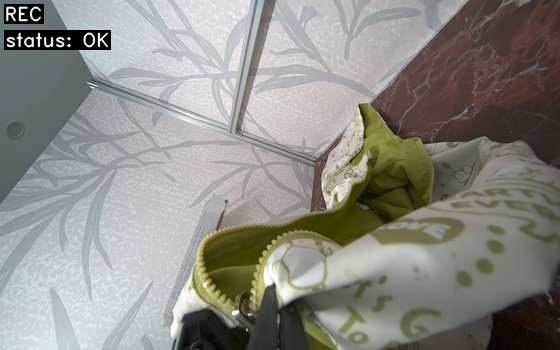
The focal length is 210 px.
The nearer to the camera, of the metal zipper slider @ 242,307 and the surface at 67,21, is the metal zipper slider @ 242,307.
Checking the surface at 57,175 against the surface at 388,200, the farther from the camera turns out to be the surface at 57,175.
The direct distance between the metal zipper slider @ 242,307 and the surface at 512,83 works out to 426 mm.
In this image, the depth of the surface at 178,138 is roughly 827 mm.
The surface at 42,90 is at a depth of 613 mm.
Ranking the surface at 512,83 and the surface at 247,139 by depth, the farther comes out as the surface at 247,139.
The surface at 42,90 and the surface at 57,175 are 245 mm apart.
